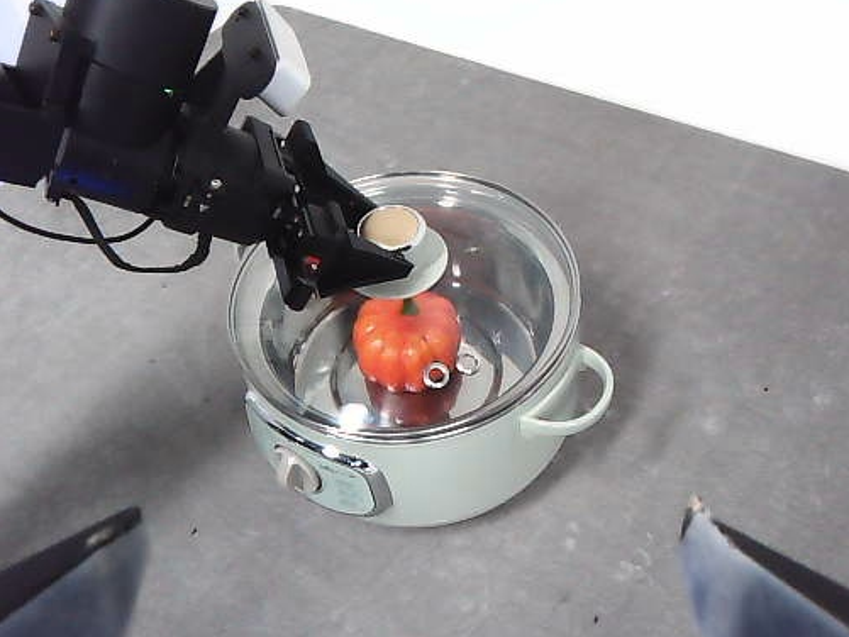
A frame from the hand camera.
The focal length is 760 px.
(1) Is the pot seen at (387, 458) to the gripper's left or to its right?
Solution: left
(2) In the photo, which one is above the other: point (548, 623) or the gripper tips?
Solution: the gripper tips
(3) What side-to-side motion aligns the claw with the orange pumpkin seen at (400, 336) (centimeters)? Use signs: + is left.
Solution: 1.0
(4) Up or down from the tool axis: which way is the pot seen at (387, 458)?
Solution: down
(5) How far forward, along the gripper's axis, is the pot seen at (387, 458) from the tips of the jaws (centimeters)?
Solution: 30.2
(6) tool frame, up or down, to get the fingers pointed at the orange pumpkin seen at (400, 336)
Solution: down
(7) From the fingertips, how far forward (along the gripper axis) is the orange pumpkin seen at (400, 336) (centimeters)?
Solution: 39.4
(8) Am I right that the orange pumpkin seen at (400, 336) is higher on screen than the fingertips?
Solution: yes
